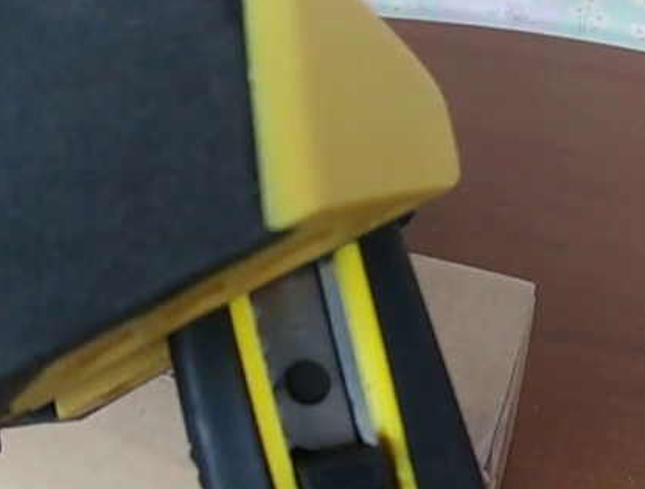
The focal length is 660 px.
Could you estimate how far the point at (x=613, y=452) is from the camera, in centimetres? 31.5
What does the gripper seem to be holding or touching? It seems to be holding or touching a black-and-yellow utility knife.
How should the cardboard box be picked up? By its sides, without crushing it
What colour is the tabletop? Reddish brown
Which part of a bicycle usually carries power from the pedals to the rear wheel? The chain
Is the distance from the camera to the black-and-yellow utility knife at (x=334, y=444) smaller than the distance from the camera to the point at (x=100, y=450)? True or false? True.
